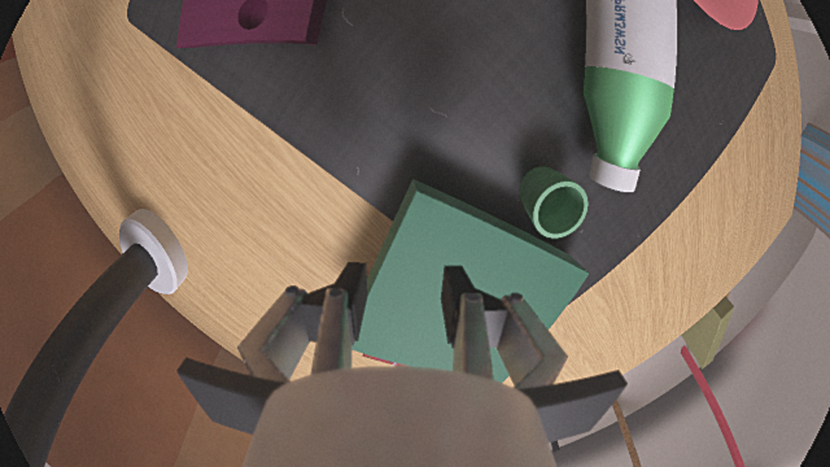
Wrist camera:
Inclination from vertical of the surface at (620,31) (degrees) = 36
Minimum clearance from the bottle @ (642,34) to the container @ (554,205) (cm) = 1
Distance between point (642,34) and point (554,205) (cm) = 12
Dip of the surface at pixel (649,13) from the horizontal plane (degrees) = 22
